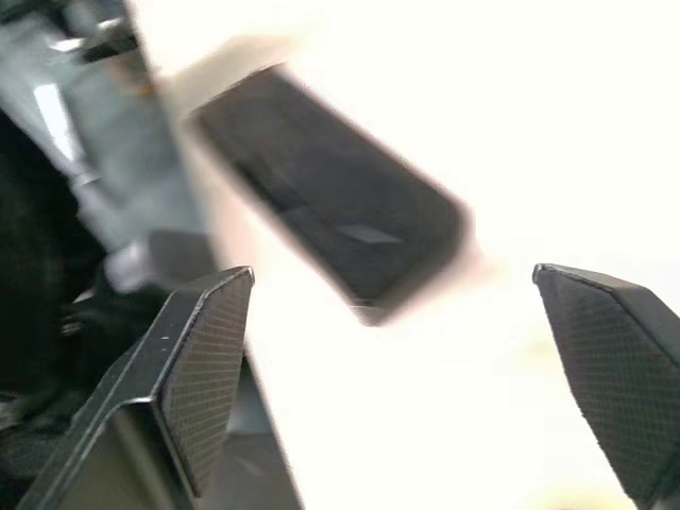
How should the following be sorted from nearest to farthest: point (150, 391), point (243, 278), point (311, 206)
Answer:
point (150, 391) < point (243, 278) < point (311, 206)

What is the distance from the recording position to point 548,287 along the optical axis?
9.7 centimetres

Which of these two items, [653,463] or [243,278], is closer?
[653,463]

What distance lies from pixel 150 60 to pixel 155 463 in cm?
41.4

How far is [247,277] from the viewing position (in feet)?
0.32

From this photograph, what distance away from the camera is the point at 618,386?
72 mm

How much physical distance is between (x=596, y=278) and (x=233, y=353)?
7.3cm

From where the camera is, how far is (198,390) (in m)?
0.07

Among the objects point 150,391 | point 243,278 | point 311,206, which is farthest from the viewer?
point 311,206

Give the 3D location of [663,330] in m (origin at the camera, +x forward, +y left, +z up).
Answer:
(0.065, -0.051, -0.012)

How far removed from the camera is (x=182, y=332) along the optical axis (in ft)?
0.22

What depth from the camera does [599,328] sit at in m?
0.08

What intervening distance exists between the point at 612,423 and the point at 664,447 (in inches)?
0.47

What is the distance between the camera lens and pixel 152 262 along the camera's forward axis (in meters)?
0.45

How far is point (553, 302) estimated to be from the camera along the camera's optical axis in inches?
3.76

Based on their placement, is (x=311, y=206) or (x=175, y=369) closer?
(x=175, y=369)

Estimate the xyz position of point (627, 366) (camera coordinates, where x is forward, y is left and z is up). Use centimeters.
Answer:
(6.9, -4.9, -1.9)

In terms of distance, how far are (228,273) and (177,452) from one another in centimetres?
4.0

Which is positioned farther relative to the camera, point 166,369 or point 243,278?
point 243,278

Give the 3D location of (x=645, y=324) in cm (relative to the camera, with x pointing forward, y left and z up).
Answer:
(6.6, -4.9, -1.1)

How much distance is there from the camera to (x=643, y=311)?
69 millimetres
